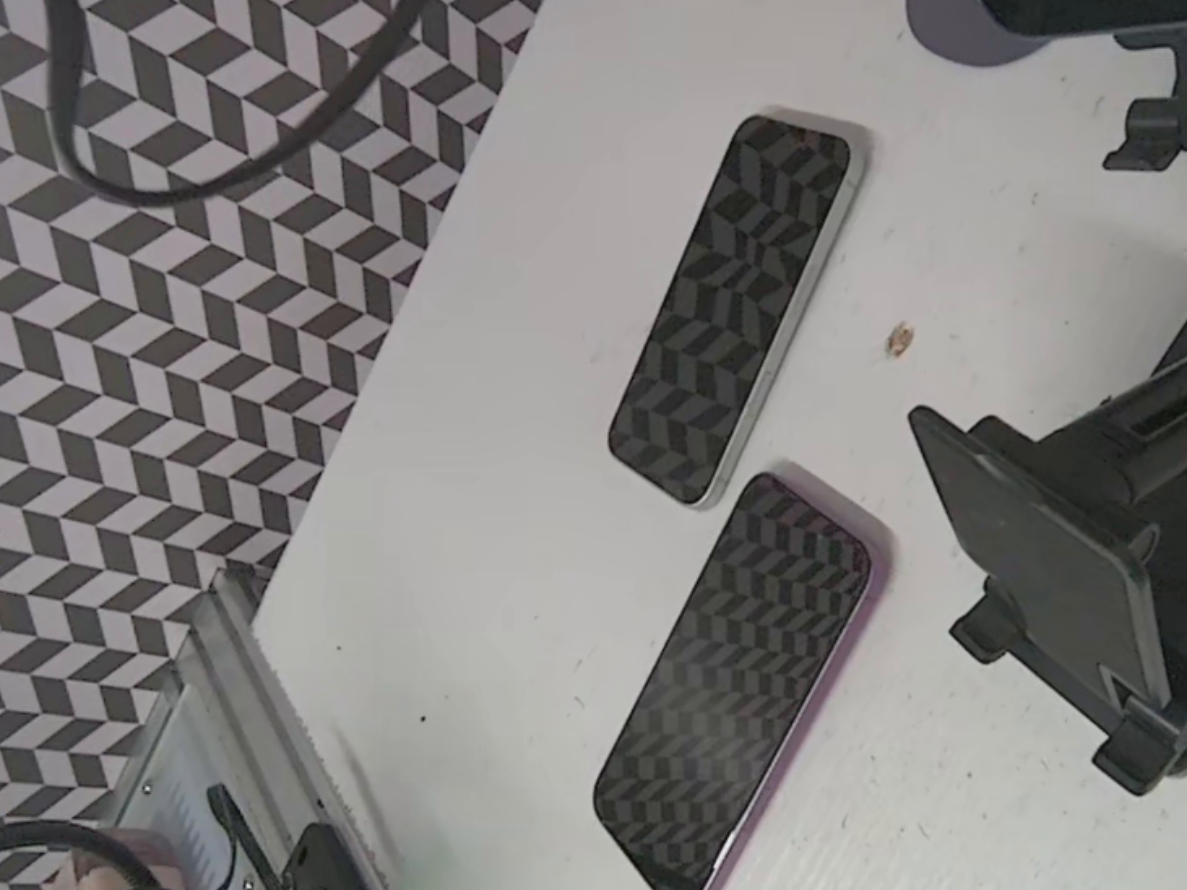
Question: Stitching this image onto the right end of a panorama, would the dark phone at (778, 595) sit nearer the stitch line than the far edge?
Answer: No

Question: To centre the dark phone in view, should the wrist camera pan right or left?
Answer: Right

